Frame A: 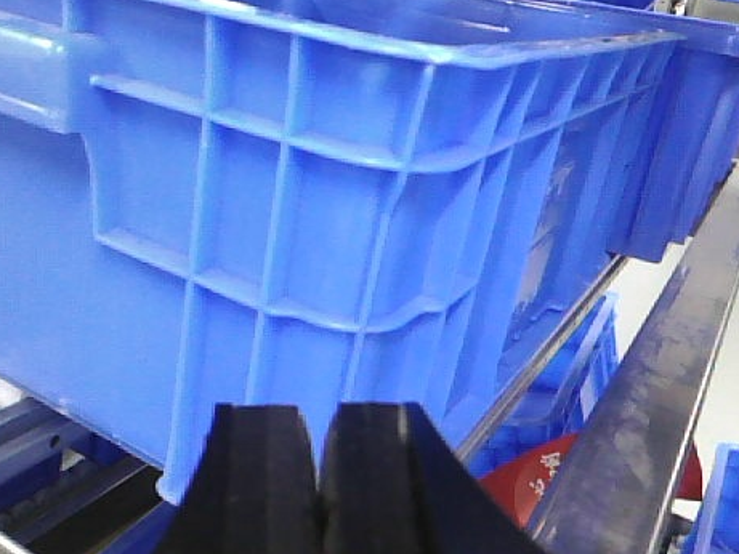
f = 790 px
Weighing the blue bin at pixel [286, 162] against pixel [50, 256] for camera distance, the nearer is the blue bin at pixel [286, 162].
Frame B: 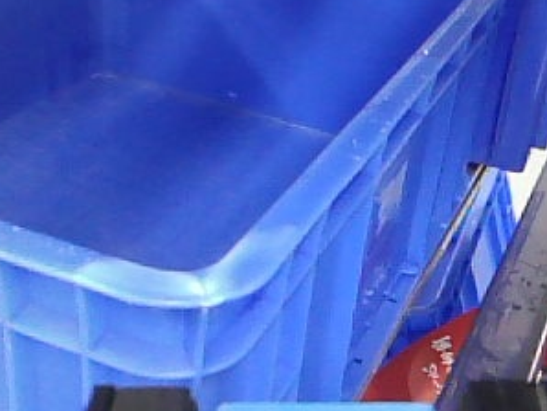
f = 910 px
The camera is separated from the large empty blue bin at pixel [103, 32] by 703 mm.
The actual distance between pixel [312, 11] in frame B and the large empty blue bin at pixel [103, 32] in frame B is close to 171 mm.
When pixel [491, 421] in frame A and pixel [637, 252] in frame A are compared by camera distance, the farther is pixel [637, 252] in frame A.
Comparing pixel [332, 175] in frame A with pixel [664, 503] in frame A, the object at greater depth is pixel [664, 503] in frame A.
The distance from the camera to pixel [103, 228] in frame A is 251 mm.
